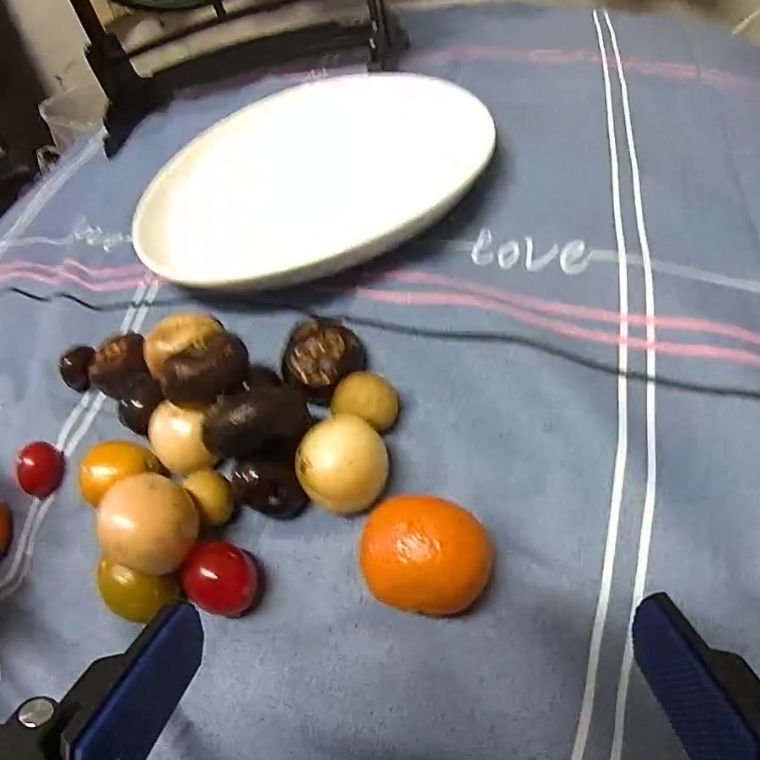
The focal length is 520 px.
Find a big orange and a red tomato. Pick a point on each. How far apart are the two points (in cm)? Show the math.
Big orange: at (423, 550), depth ≈ 16.6 cm
Red tomato: at (217, 573), depth ≈ 18.9 cm
Difference across the image ≈ 8.2 cm
Depth difference = 18.9 − 16.6 = 2.3 cm
Total distance = √(difference across the image² + depth difference²) = √(8.2² + 2.3²) = 8.5 cm
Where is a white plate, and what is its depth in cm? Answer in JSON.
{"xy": [310, 180], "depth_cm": 33.0}
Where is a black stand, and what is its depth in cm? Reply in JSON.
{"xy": [132, 93], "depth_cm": 45.6}
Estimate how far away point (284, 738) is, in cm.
17.4
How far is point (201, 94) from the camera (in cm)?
48.1
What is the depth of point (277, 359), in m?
0.26
